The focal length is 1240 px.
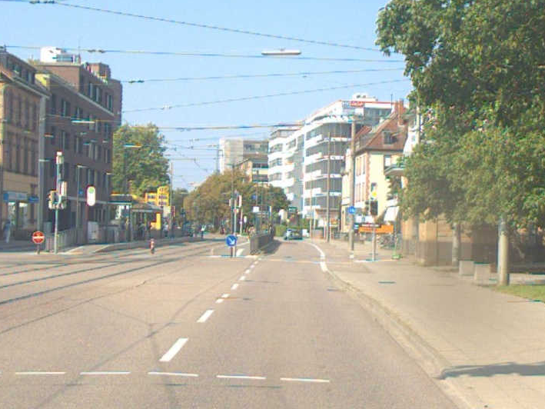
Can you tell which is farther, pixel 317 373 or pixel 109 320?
pixel 109 320

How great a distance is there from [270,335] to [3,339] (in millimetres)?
3738

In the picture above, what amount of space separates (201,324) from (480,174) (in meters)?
17.8

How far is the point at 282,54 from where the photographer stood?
177 feet

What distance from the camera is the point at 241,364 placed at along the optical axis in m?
13.8

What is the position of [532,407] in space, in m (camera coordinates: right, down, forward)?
(2.31, 1.72, 10.96)

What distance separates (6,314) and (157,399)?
453 inches

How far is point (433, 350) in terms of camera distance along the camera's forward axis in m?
15.3

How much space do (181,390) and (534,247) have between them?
44.5 meters

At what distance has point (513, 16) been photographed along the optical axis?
21.6 meters

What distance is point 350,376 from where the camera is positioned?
43.1ft

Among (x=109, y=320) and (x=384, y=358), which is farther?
(x=109, y=320)

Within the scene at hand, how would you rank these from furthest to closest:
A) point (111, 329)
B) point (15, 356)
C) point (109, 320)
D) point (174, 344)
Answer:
point (109, 320) > point (111, 329) > point (174, 344) > point (15, 356)

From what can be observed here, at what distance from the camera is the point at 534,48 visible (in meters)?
21.9

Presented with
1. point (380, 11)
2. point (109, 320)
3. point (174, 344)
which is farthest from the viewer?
point (380, 11)

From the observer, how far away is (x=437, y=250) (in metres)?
54.6

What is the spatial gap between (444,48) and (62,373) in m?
13.4

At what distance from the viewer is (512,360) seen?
1423cm

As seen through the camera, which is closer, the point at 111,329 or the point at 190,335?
the point at 190,335

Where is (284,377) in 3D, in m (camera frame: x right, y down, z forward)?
(0.12, 1.68, 12.66)

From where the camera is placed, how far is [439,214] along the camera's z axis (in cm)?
5460

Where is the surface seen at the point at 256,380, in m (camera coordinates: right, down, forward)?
(-0.16, 1.67, 12.30)

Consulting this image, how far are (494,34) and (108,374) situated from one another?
1313 centimetres
